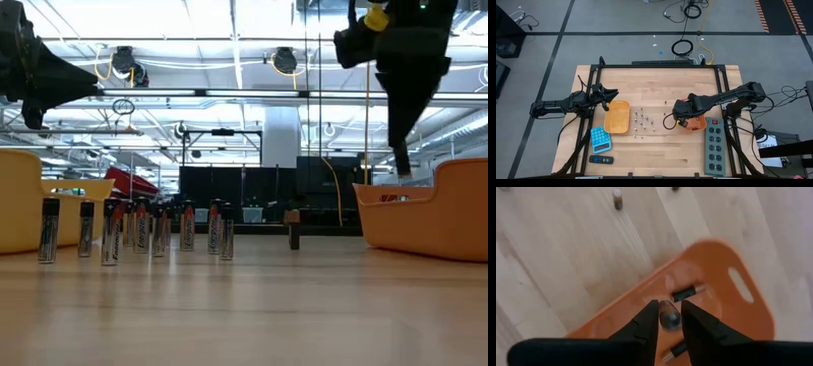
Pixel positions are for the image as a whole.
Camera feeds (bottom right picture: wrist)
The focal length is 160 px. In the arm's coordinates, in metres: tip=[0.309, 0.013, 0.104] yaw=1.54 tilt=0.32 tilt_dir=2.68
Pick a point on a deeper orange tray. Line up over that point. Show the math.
Deeper orange tray: at (743, 301)
Going straight down, the gripper lands at: (653, 285)
Error right in the image: about 0.101 m
Error up in the image: about -0.015 m
Image right, in the arm's axes = (cos(yaw), sin(yaw)) = (cos(1.54), sin(1.54)) = (0.031, 1.000)
Image up, in the arm's axes = (-sin(yaw), cos(yaw)) = (-1.000, 0.031)
Move = error right * image right + error up * image up = 0.101 * (0.031, 1.000) + (-0.015) * (-1.000, 0.031) = (0.018, 0.101) m
Target = tip + move = (0.309, 0.013) + (0.018, 0.101) = (0.327, 0.114) m
Length of the move = sqrt(0.018^2 + 0.101^2) = 0.103 m
Lined up already (within 0.02 m)? 0.103 >= 0.02, so no
